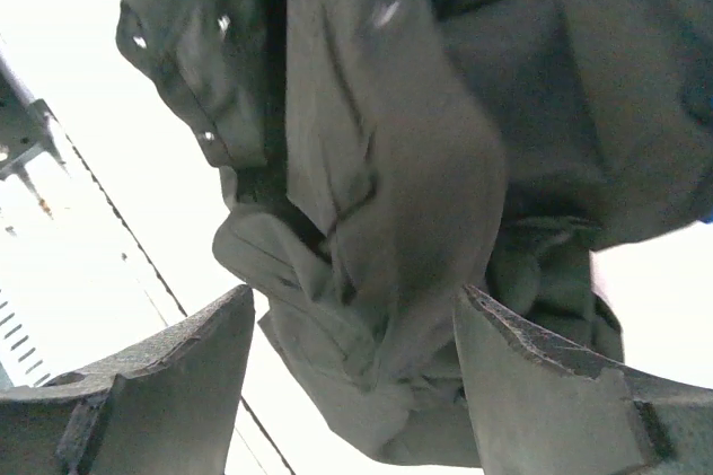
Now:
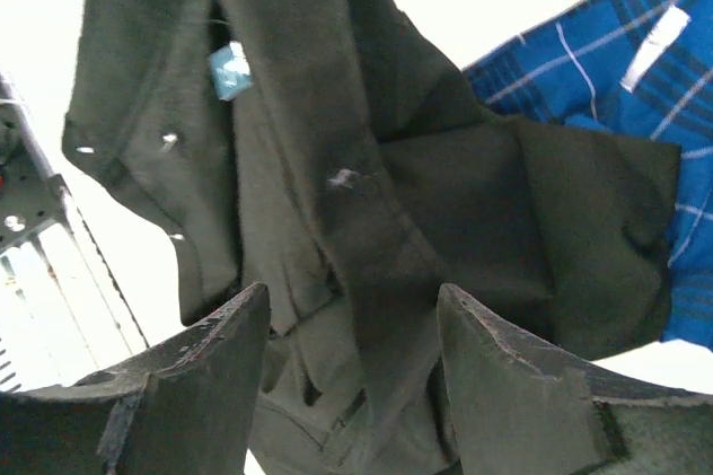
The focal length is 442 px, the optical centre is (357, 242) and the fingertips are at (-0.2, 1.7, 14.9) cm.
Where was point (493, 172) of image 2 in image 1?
[536, 41]
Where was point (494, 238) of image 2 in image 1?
[542, 113]
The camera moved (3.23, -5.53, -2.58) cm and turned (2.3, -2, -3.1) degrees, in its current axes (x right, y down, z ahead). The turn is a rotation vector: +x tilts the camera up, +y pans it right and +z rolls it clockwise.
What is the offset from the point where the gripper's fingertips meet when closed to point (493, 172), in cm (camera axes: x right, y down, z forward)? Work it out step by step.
In image 1: (536, 41)
Lens distortion: small
With the camera's turn undone = (536, 41) rotated by (-2.3, 2, 3.1) degrees = (561, 69)
Disparity in y = 69 - 172 = -103 px
Pixels from centre = 69 - 242 = -173 px
Depth = (focal length * move down - pixels from centre * move ahead) / disparity = (442 * (-5.53) - (-173) * (-2.58)) / (-103) = (-2444.26 - 446.34) / (-103) = -2890.6 / (-103) = 28.1 cm
Right of the camera = (x - centre x) * depth / focal length = (493 - 357) * 28.1 / 442 = 8.6 cm
Down from the camera = (y - centre y) * depth / focal length = (172 - 242) * 28.1 / 442 = -4.5 cm
Offset = (right, down, depth) - fingertips = (8.6, -4.5, 28.1) - (-0.2, 1.7, 14.9) = (8.8, -6.2, 13.2) cm
Between the fingers? no
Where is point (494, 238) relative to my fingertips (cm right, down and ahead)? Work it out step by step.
In image 1: (542, 113)
Lens distortion: small
With the camera's turn undone = (542, 113) rotated by (-2.3, 2, 3.1) degrees = (565, 141)
Disparity in y = 141 - 238 = -97 px
Pixels from centre = 141 - 242 = -101 px
Depth = (focal length * move down - pixels from centre * move ahead) / disparity = (442 * (-5.53) - (-101) * (-2.58)) / (-97) = (-2444.26 - 260.58) / (-97) = -2704.84 / (-97) = 27.9 cm
Right of the camera = (x - centre x) * depth / focal length = (494 - 357) * 27.9 / 442 = 8.6 cm
Down from the camera = (y - centre y) * depth / focal length = (238 - 242) * 27.9 / 442 = -0.3 cm
Offset = (right, down, depth) - fingertips = (8.6, -0.3, 27.9) - (-0.2, 1.7, 14.9) = (8.8, -2.0, 13.0) cm
Between the fingers? no
